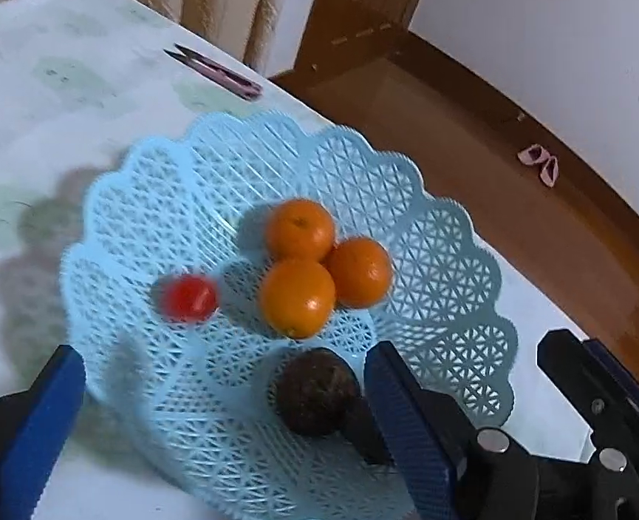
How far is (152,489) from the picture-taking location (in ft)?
0.547

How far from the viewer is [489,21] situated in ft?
6.323

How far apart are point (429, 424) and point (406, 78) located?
91.93 inches

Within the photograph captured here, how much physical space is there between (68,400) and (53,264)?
5.73 inches

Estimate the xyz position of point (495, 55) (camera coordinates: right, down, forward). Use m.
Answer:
(0.932, -0.987, 2.011)

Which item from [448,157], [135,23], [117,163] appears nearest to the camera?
[117,163]

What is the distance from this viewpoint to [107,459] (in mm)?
166

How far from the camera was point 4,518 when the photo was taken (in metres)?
0.054

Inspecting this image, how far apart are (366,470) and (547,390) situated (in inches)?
6.46

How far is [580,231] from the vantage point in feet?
6.324

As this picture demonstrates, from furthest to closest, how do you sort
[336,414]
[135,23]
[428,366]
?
[135,23], [428,366], [336,414]

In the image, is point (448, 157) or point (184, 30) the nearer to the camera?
point (184, 30)

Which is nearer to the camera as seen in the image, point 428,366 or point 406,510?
point 406,510

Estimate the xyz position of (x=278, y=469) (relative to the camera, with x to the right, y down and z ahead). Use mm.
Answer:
(-13, 85, 171)

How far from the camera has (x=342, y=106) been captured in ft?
5.861

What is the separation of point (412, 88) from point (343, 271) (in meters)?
2.125

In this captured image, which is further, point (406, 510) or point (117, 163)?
point (117, 163)

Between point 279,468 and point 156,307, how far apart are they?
9.5 cm

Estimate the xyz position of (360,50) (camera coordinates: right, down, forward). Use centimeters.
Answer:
(21.9, -93.2, 190.6)

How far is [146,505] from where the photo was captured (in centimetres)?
16.2

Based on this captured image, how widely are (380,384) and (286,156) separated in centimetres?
18.0

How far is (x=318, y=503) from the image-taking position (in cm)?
15.1

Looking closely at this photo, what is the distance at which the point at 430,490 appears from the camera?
0.266ft
